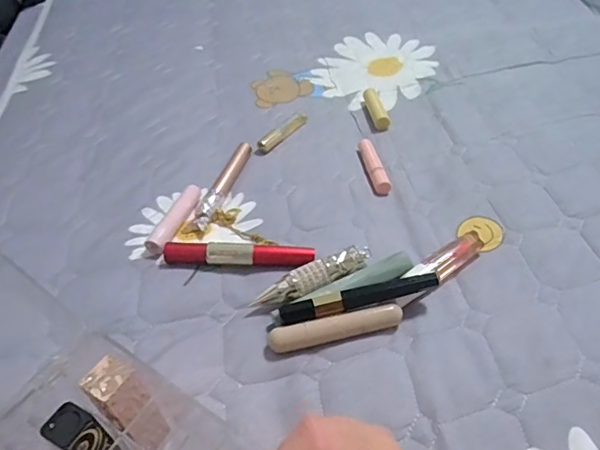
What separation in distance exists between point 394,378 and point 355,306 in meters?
0.059

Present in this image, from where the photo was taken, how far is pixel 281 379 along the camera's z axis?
35.9 cm

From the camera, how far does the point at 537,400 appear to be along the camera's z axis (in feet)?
1.096

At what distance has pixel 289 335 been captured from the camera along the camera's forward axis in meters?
0.370

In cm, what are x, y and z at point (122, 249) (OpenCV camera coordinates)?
(-15.8, 2.2, 45.2)

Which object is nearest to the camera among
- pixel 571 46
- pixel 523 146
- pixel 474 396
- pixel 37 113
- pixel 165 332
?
pixel 474 396

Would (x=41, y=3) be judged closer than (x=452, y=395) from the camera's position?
No

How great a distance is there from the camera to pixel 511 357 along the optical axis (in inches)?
14.04

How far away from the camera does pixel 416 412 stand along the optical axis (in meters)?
0.333

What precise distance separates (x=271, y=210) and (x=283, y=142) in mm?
112

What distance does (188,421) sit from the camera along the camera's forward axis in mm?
336

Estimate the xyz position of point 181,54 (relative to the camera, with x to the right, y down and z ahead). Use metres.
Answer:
(-0.163, -0.236, 0.692)

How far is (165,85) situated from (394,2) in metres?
0.421

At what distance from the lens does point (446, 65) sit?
684 mm

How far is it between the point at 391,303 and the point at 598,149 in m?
0.330

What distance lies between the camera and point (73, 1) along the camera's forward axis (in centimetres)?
84.7

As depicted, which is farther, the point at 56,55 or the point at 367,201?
the point at 56,55

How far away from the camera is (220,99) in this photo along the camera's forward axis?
2.049 ft

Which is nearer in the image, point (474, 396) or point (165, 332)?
point (474, 396)

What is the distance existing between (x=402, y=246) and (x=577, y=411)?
190 mm

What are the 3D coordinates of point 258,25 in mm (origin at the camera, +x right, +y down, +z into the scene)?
(-63, -307, 763)

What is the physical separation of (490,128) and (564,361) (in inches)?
12.38

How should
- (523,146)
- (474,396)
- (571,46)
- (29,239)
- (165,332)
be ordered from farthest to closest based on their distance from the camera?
1. (571,46)
2. (523,146)
3. (29,239)
4. (165,332)
5. (474,396)
